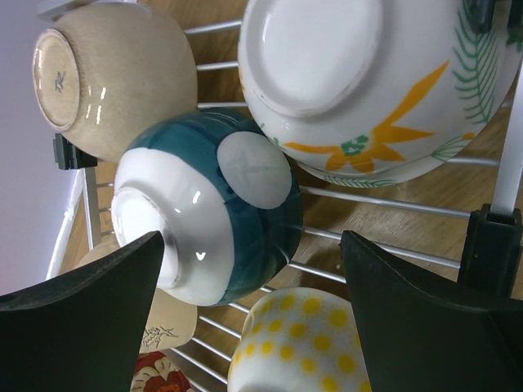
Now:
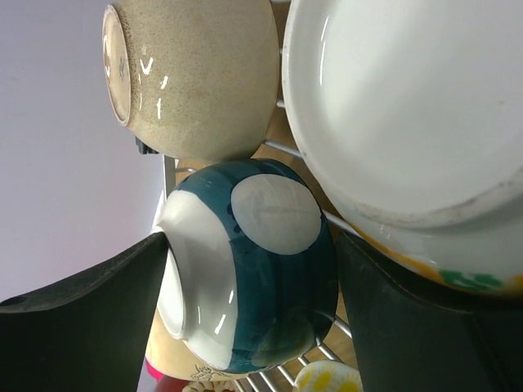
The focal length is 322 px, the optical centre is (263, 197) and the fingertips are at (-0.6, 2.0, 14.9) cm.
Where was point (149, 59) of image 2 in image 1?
[96, 68]
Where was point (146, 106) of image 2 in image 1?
[93, 107]
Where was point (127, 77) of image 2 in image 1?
[74, 84]
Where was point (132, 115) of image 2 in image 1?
[78, 116]
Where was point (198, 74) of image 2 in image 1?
[138, 79]
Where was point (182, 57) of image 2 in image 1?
[125, 66]
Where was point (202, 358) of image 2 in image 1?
[189, 302]
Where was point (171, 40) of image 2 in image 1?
[115, 53]
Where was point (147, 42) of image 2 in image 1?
[93, 55]
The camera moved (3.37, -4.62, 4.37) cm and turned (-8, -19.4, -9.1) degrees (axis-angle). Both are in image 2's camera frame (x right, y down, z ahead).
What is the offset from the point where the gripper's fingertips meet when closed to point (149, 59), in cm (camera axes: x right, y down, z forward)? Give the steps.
Same point in image 1: (96, 68)
Lens distortion: small
Corrected for the turn = (96, 68) rotated by (8, 19.4, 9.1) degrees = (235, 12)
Shift in x = 235 - 149 = 86 px
Pixels from centre = 235 - 263 = -28 px
Depth = (focal length · move right - pixels from centre · move ahead) / shift = (322 · 3.37 - (-28) · 4.37) / 86 = (1085.14 - (-122.36)) / 86 = 1207.5 / 86 = 14.0 cm
Right of the camera = (x - centre x) · depth / focal length = (149 - 263) · 14.0 / 322 = -5.0 cm
Down from the camera = (y - centre y) · depth / focal length = (59 - 197) · 14.0 / 322 = -6.0 cm
From the fingertips = (right, down, depth) - fingertips = (-5.0, -6.0, 14.0) - (-0.6, 2.0, 14.9) = (-4.4, -8.0, -0.9) cm
Between the fingers? no
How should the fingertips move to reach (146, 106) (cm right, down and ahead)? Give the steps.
Same point in image 1: (93, 107)
Lens distortion: small
Corrected for the turn = (93, 107) rotated by (8, 19.4, 9.1) degrees = (228, 52)
Shift in x = 228 - 146 = 82 px
Pixels from centre = 228 - 263 = -35 px
Depth = (focal length · move right - pixels from centre · move ahead) / shift = (322 · 3.37 - (-35) · 4.37) / 82 = (1085.14 - (-152.95)) / 82 = 1238.09 / 82 = 15.1 cm
Right of the camera = (x - centre x) · depth / focal length = (146 - 263) · 15.1 / 322 = -5.5 cm
Down from the camera = (y - centre y) · depth / focal length = (106 - 197) · 15.1 / 322 = -4.3 cm
From the fingertips = (right, down, depth) - fingertips = (-5.5, -4.3, 15.1) - (-0.6, 2.0, 14.9) = (-4.9, -6.3, 0.2) cm
Between the fingers? no
